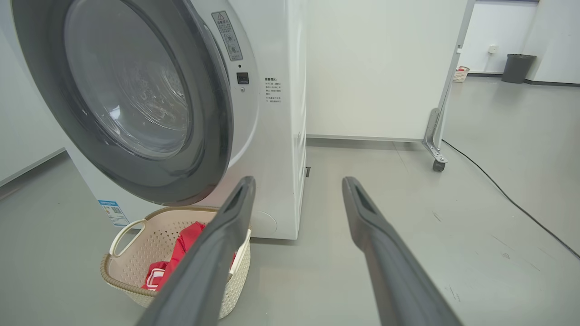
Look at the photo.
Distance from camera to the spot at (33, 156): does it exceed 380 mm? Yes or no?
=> Yes
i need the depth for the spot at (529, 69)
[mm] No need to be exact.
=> Close to 2160 mm.
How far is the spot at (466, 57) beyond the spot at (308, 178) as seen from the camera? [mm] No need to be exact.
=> The gap is 1573 mm.
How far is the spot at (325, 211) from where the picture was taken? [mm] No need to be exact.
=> Depth: 733 mm.
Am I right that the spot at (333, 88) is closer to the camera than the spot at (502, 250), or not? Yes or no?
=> No
